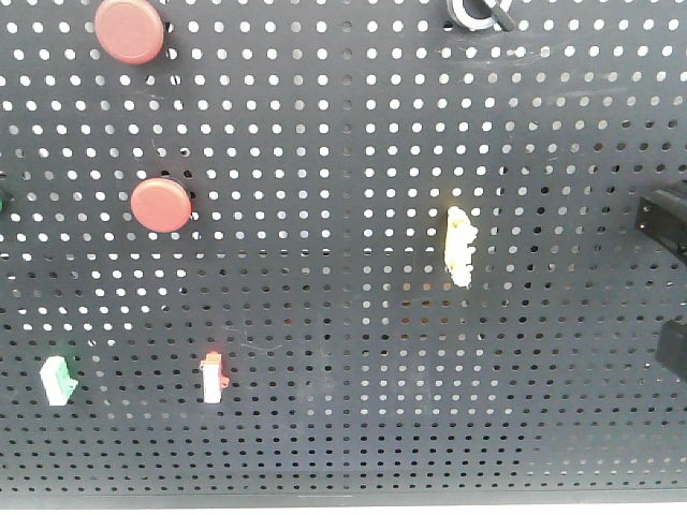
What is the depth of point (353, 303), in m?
0.420
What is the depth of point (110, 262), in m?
0.400
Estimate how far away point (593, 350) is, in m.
0.445
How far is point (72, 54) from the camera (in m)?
0.333
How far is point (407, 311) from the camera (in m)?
0.424
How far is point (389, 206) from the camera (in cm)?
38.4
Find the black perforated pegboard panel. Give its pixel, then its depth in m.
(324, 151), 0.365 m
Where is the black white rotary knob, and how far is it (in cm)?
(467, 20), 32.0 cm
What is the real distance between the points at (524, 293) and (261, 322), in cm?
21.1
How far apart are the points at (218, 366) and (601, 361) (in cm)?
32.1
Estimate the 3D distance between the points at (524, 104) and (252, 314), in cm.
25.4
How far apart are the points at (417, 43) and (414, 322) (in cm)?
21.0
